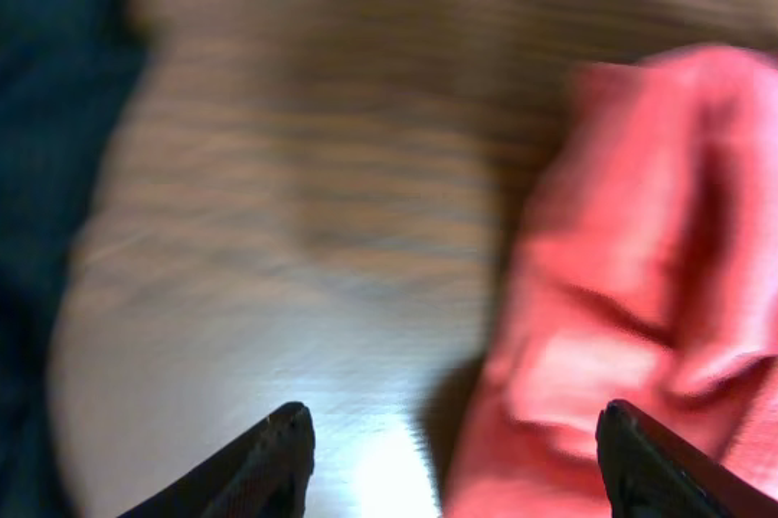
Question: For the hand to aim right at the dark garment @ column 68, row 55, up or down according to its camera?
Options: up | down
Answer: up

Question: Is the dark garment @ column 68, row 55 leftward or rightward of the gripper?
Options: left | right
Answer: left

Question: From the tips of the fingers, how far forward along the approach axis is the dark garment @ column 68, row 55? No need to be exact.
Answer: 3 inches

